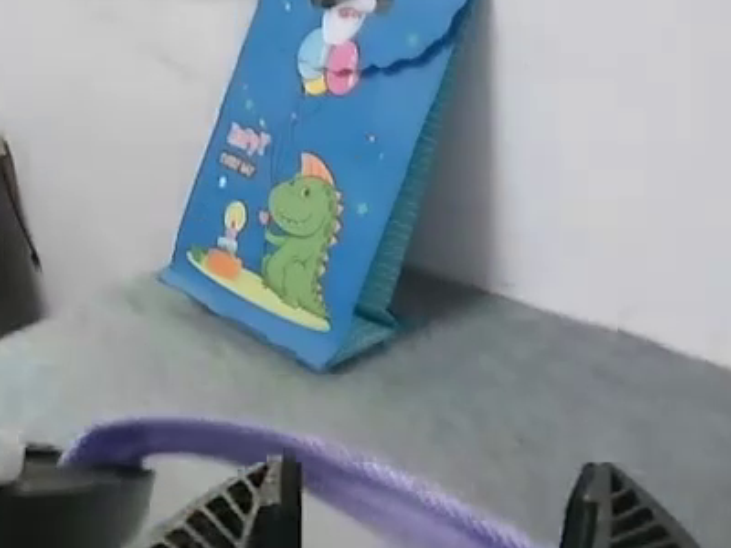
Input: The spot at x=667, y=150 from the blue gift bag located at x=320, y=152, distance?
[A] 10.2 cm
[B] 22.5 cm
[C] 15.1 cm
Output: [B] 22.5 cm
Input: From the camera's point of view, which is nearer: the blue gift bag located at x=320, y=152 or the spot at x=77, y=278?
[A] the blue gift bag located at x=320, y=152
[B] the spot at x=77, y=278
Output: [A] the blue gift bag located at x=320, y=152
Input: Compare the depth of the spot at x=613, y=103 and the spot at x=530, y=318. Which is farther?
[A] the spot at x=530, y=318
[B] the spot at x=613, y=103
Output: [A] the spot at x=530, y=318
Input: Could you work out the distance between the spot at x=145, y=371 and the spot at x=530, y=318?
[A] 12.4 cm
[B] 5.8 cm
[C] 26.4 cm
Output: [C] 26.4 cm
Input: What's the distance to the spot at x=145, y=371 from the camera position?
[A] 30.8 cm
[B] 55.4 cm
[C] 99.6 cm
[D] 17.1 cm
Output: [B] 55.4 cm
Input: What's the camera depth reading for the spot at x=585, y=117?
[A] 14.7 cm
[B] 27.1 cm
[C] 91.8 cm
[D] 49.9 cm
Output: [D] 49.9 cm
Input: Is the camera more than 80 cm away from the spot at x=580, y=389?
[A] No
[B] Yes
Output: [A] No
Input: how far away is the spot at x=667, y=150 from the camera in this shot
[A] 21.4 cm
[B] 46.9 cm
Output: [B] 46.9 cm
